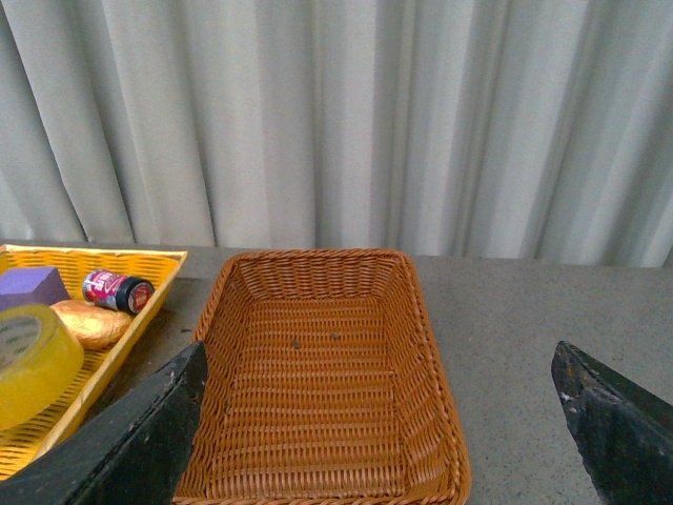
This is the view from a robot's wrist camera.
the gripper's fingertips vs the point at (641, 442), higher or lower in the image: Higher.
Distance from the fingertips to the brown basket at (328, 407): 329 mm.
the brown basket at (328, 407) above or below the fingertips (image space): Below.
